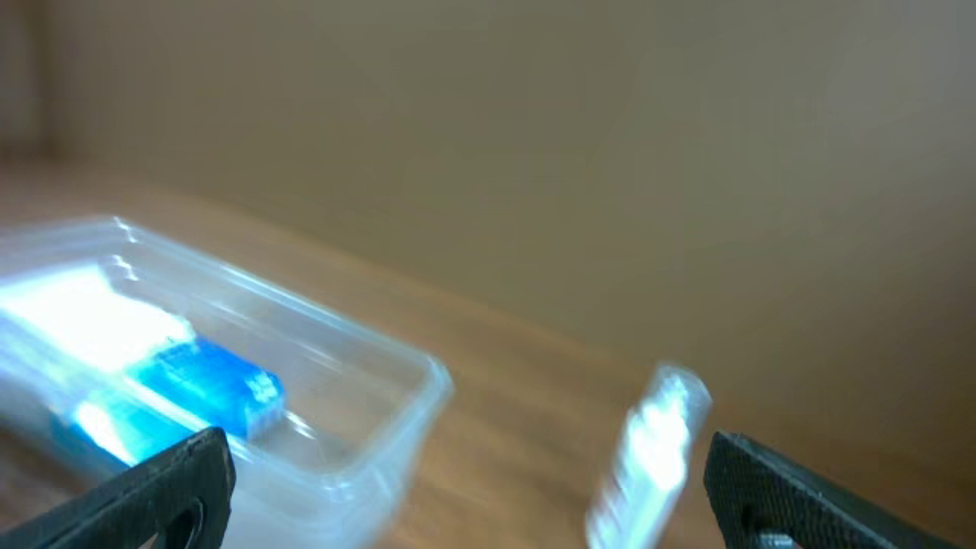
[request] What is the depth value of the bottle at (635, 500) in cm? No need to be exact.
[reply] approximately 30 cm
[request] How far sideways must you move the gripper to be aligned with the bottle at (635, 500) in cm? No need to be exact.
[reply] 9 cm right
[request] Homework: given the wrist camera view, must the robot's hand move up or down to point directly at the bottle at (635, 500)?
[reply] down
